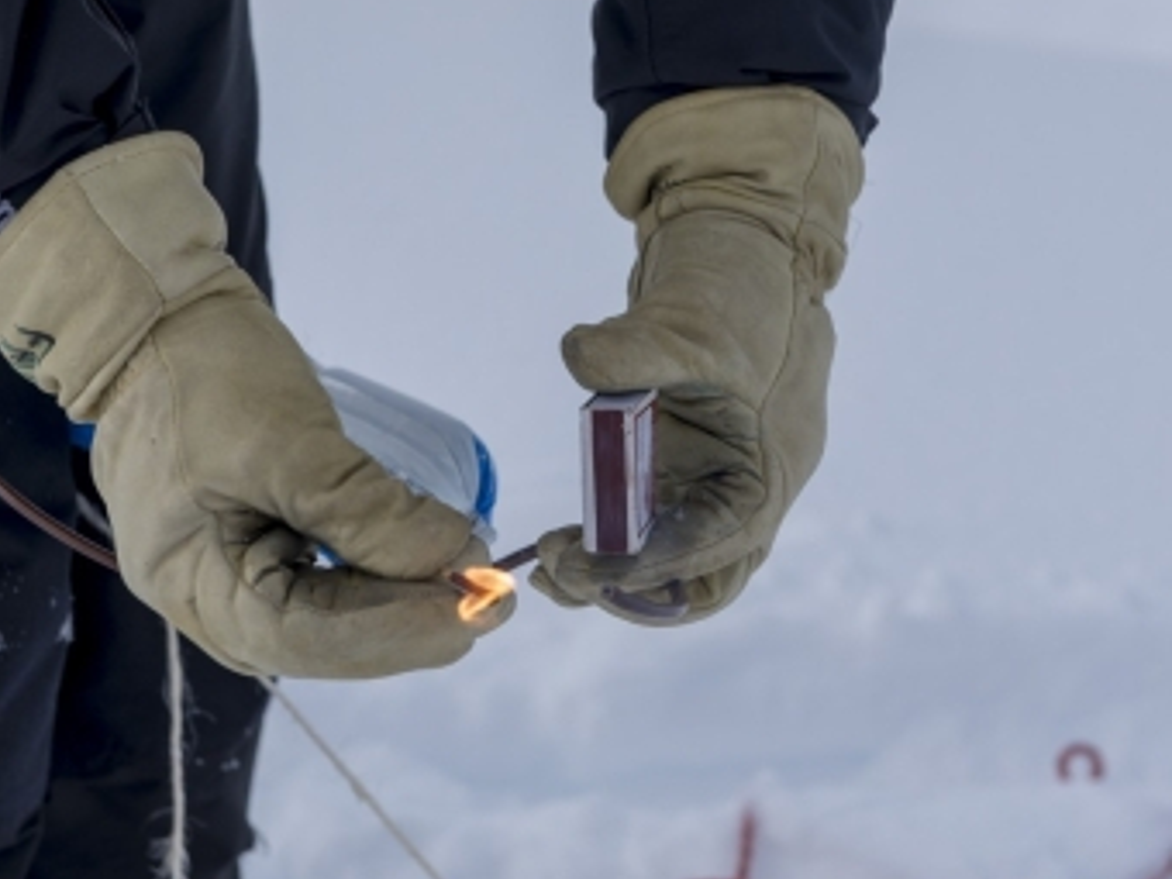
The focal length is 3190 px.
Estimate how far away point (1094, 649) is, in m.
1.860
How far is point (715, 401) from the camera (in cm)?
118.1
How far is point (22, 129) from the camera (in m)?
1.073
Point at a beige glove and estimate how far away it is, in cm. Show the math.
Pixel: (215, 432)
Edges: (43, 191), (394, 673)
Size in the image = √((394 − 43)² + (673 − 191)²) = 596 px
True size ≈ 20.3 cm
Depth = focal length × true size / size in the image = 3190 × 20.3 / 596 = 108.7 cm
